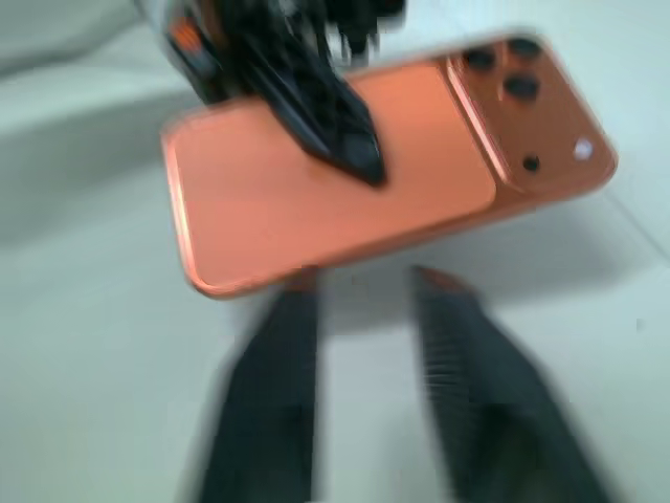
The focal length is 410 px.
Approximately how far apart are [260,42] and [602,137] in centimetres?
12.8

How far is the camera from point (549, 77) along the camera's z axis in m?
0.15

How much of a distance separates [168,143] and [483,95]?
0.12 m

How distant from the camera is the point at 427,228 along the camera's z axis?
0.465 feet

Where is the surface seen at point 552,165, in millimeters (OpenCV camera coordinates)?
(76, -29, 139)

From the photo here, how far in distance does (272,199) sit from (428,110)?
0.07 m

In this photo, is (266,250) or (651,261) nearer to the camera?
(266,250)

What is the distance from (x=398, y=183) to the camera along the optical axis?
14.6 cm

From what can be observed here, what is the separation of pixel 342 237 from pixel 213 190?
0.05 metres

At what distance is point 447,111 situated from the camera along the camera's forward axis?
0.16 m

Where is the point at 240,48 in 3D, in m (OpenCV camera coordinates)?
(-0.033, -0.075, 0.153)

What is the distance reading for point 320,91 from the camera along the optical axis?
0.15 meters

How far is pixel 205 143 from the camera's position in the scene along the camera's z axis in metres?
0.15

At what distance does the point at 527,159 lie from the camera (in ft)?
0.47

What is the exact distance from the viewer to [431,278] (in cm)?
8.8

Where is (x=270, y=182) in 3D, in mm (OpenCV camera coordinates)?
(-21, -24, 147)

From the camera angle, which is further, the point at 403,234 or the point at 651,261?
the point at 651,261

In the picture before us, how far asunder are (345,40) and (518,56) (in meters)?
0.08

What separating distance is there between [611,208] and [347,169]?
15.5 cm

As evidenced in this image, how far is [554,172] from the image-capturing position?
138 millimetres
